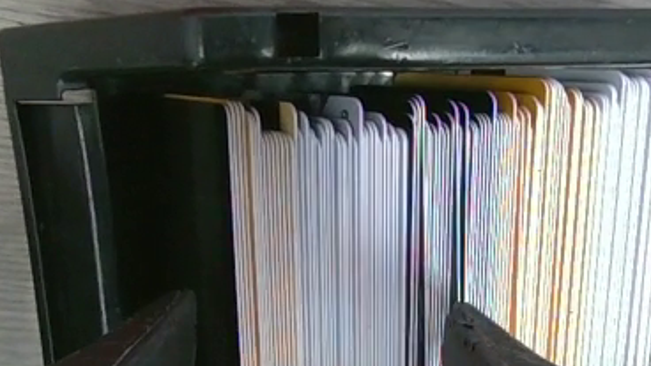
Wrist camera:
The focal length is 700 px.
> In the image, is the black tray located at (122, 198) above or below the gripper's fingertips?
Above.
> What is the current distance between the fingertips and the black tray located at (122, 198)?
4.7 centimetres.
